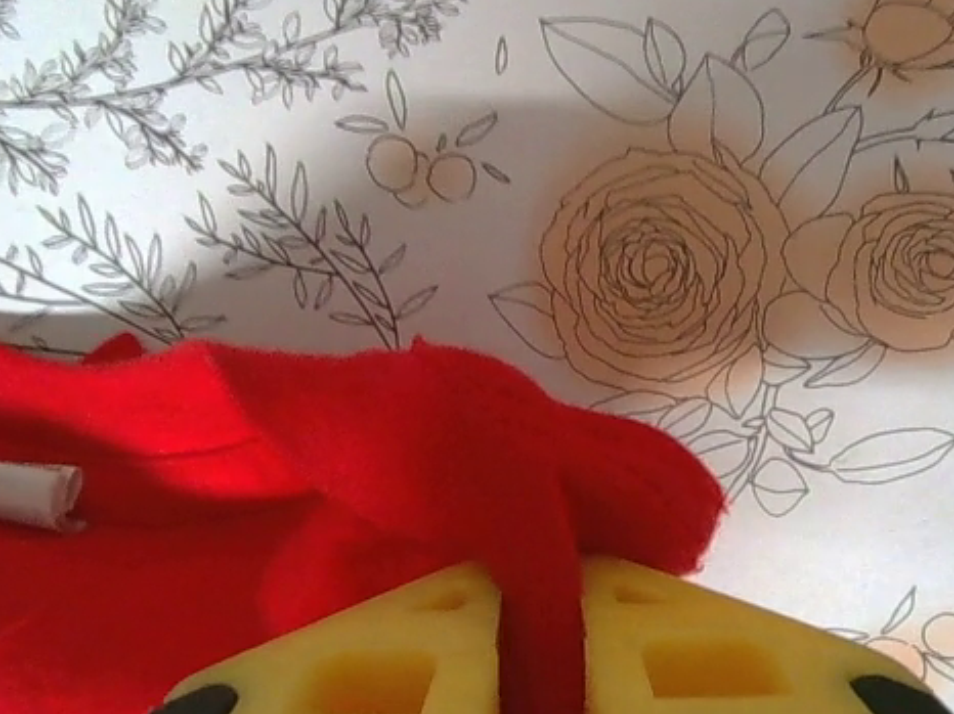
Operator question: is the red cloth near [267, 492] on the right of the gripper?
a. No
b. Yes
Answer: a
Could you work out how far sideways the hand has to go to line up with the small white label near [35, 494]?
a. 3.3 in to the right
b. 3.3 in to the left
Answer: b
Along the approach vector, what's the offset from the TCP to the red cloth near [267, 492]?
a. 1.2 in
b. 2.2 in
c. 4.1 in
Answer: a
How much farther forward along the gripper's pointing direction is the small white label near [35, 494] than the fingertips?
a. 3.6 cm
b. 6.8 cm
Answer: a
